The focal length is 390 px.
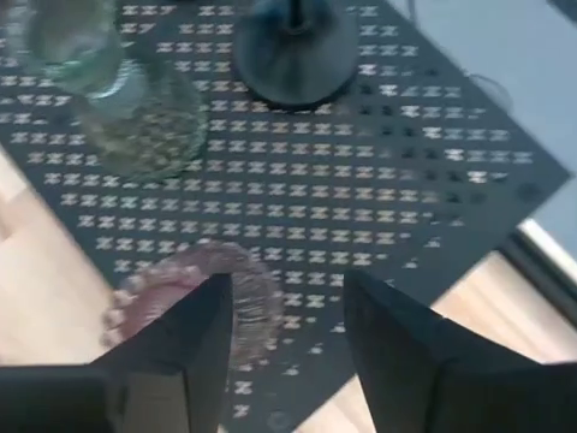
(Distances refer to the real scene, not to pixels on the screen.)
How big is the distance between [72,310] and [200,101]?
237 mm

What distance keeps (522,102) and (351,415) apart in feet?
4.128

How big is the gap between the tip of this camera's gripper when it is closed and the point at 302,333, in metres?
0.100

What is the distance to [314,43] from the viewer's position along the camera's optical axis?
20.3cm

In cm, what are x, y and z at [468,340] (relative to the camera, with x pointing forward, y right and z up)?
(6.9, 3.0, -2.1)

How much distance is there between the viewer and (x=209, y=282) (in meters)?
0.091

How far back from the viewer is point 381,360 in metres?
0.083

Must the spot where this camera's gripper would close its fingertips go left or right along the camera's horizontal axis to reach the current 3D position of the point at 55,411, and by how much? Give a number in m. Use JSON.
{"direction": "left", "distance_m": 0.022}

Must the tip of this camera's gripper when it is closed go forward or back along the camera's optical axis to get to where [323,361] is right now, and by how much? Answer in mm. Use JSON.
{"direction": "forward", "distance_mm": 90}

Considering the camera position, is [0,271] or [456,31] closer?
[0,271]

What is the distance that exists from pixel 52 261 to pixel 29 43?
262mm

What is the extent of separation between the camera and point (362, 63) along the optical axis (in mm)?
219

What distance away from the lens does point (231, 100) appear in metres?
0.217

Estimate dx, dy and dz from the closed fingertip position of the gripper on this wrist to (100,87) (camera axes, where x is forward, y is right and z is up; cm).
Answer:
(3.4, -7.3, 6.9)

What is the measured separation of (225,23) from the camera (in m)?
0.222

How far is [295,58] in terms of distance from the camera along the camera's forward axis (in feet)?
0.668

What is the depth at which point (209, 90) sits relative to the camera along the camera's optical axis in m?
0.218

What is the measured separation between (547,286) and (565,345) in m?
0.050

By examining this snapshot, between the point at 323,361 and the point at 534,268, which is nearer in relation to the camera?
the point at 323,361

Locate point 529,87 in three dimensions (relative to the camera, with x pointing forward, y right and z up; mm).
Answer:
(1269, 742, 400)

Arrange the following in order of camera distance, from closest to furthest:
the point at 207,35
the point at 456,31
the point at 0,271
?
the point at 207,35 < the point at 0,271 < the point at 456,31

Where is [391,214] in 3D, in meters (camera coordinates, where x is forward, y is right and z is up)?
(0.211, 0.053, 0.001)

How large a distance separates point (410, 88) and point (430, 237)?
0.082m

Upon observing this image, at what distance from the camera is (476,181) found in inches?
8.43

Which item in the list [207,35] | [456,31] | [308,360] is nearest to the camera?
[308,360]

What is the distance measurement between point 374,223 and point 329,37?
9.9 cm

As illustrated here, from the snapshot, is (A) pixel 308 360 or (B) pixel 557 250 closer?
(A) pixel 308 360
